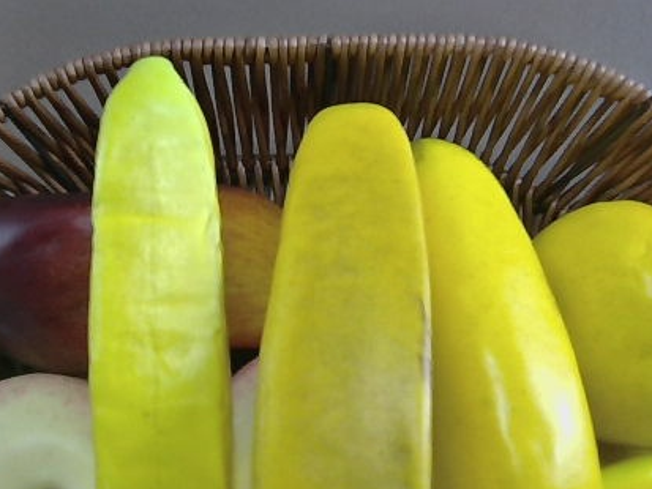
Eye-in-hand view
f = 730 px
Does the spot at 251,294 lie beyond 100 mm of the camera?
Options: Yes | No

Yes

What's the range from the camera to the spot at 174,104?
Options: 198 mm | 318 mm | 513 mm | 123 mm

198 mm

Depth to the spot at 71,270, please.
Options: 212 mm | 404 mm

212 mm

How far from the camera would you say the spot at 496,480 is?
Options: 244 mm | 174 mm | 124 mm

174 mm

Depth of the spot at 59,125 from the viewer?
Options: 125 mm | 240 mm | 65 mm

240 mm

